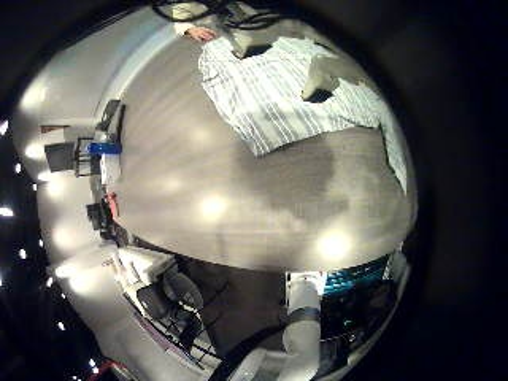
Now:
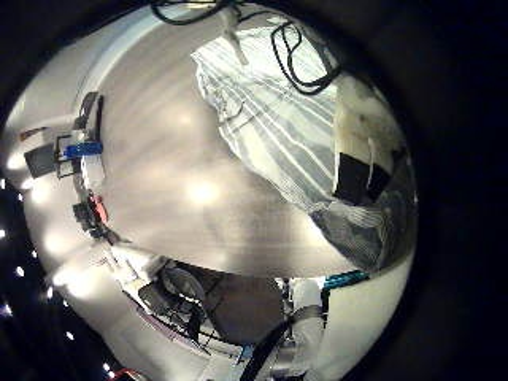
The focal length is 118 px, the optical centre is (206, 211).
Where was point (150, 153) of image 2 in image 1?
[161, 152]
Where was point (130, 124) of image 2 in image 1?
[148, 129]
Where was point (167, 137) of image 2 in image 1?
[175, 139]
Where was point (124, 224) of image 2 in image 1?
[132, 217]
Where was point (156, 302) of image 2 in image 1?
[153, 305]
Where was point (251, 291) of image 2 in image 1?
[253, 306]
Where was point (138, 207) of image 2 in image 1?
[147, 200]
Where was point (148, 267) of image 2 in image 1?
[150, 270]
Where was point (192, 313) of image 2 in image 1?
[189, 322]
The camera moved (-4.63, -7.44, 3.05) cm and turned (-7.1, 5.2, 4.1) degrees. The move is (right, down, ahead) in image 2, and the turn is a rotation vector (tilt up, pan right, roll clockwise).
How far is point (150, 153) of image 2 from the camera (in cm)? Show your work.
Same point in image 1: (161, 152)
Lens distortion: too large to triangulate
Depth by eye ≈ 32.0 cm
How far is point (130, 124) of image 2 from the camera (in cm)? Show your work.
Same point in image 1: (148, 129)
Lens distortion: too large to triangulate
Depth by eye ≈ 32.4 cm
